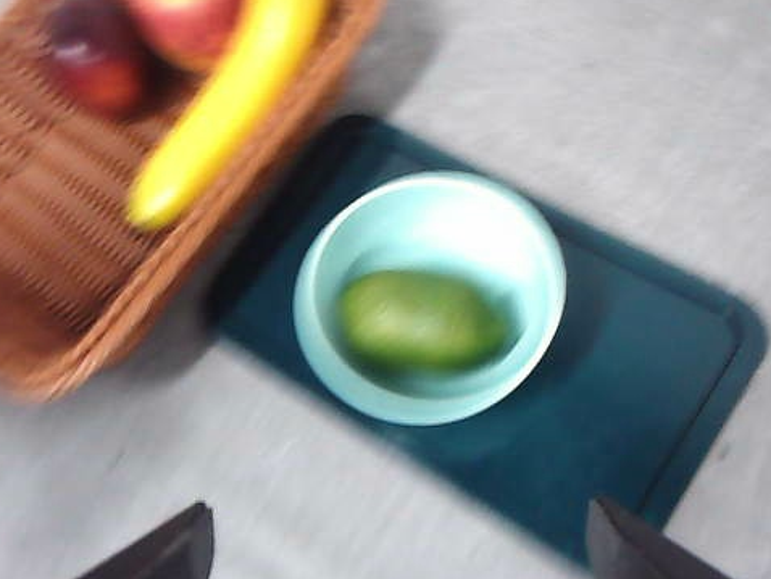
What's the z-distance of the avocado at pixel (421,321) from the camera? (Unit: inches) Just the number.
13.1
How far do I shift left or right to line up with the avocado at pixel (421,321)? (Unit: inches) Just the number. Count left as positive.
-0.4
